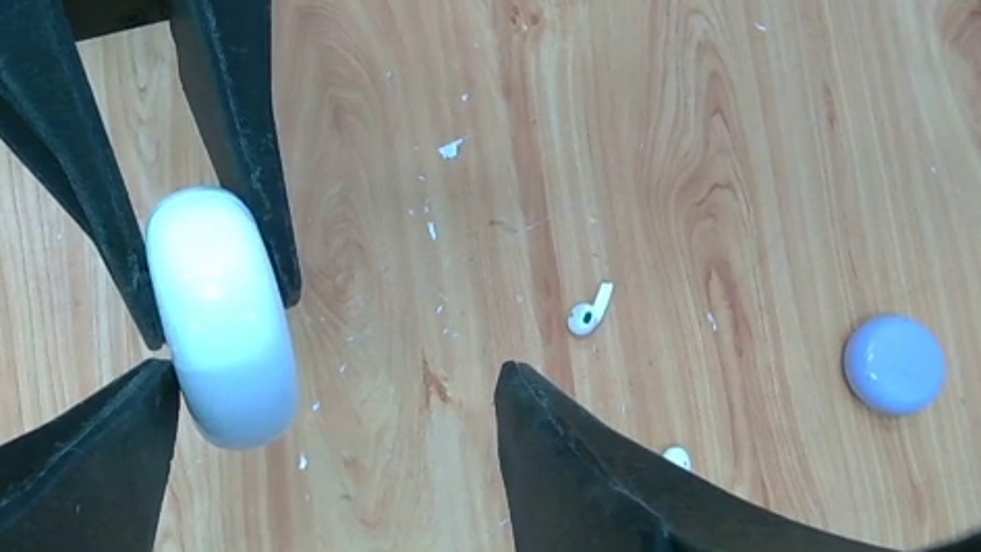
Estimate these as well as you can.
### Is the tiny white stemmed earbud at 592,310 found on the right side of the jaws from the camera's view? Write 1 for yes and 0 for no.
1

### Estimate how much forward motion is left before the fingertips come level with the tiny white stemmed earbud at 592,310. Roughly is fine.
16 cm

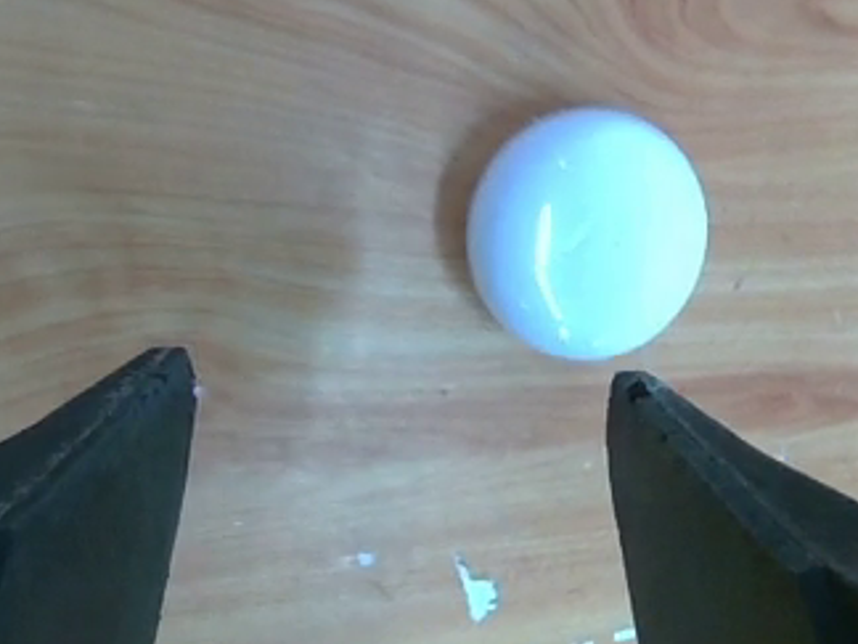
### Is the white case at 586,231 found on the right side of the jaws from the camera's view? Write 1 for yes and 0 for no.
1

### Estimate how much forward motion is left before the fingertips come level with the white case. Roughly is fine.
5 cm

